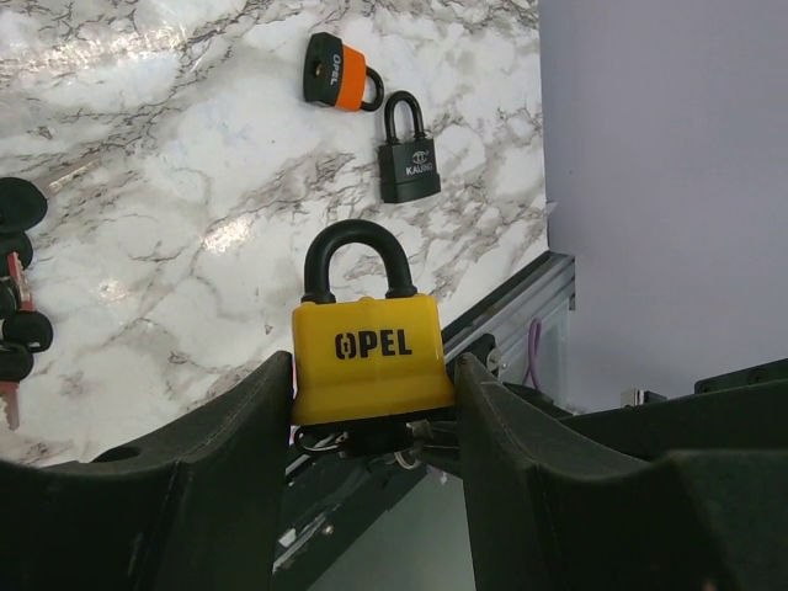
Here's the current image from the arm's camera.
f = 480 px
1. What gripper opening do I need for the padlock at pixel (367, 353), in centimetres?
4.3 centimetres
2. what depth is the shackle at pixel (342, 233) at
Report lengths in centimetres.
15.2 centimetres
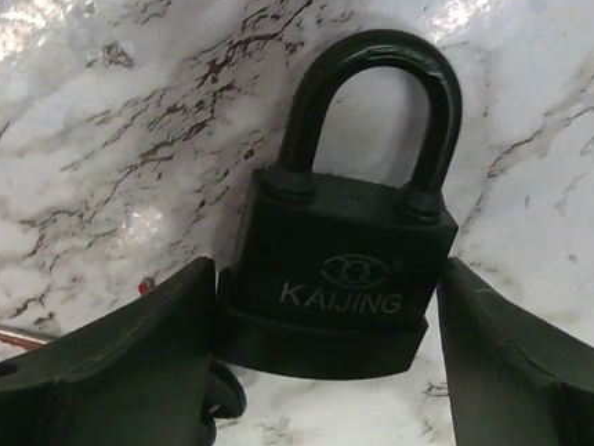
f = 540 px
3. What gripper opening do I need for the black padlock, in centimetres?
5.1 centimetres
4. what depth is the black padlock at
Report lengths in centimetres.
13.1 centimetres
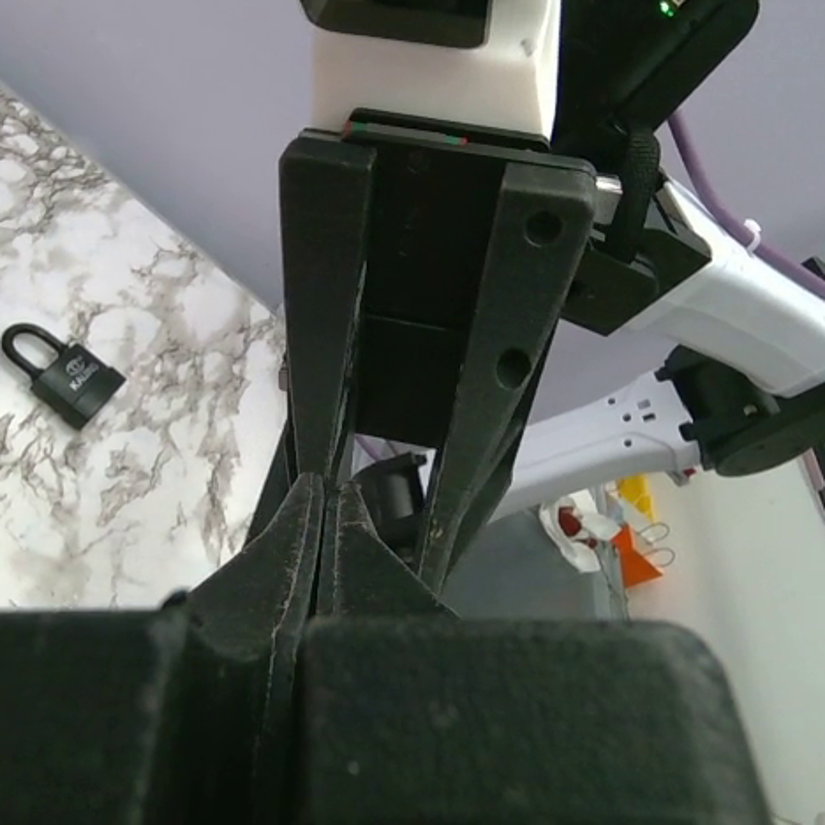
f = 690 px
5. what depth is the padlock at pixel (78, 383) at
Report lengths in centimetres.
51.0 centimetres
